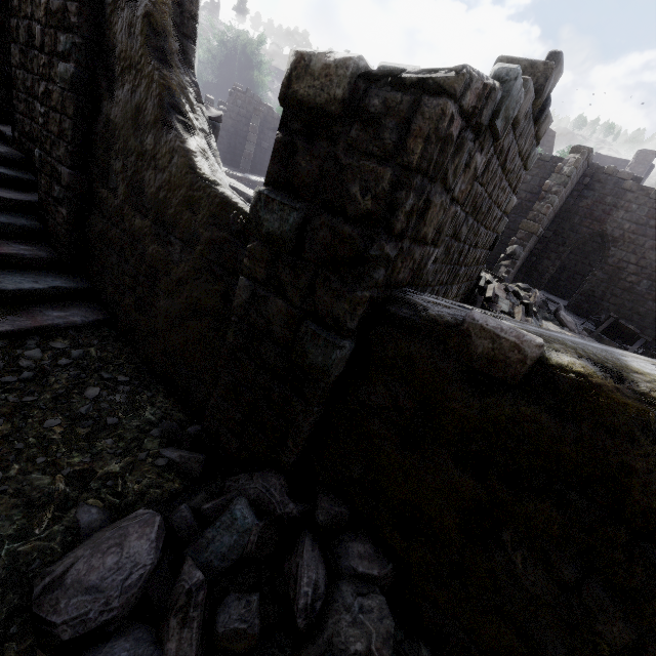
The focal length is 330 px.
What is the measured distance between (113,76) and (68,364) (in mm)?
4177

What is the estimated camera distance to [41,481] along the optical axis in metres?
3.31

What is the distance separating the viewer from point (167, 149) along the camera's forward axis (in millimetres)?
4148

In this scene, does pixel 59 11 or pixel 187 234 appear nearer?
pixel 187 234

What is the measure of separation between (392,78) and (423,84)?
23 centimetres

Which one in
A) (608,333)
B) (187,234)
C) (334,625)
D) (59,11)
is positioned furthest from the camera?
(608,333)

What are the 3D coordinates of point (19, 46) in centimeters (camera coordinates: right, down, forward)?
(-605, -553, 645)

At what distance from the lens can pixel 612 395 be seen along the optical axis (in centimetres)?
208

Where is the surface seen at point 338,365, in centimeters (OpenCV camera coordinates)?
(9, 32, 277)

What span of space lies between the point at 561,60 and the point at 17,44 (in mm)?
9756

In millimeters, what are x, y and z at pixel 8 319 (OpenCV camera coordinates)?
(-4726, -129, 4855)

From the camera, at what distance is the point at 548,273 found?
18.3 meters

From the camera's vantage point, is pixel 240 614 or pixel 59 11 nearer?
pixel 240 614

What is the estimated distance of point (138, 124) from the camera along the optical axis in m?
4.44

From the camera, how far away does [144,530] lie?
9.34ft

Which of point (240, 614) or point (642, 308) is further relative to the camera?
point (642, 308)

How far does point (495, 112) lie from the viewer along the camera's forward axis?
2572 mm

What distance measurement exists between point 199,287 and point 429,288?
3653 mm

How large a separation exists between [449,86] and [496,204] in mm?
4994

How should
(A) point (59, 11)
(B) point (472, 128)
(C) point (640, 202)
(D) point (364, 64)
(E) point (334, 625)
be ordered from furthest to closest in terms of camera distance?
(C) point (640, 202), (A) point (59, 11), (E) point (334, 625), (B) point (472, 128), (D) point (364, 64)

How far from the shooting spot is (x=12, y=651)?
233 cm

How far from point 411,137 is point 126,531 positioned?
383 centimetres

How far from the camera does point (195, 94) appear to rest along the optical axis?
4.47 m
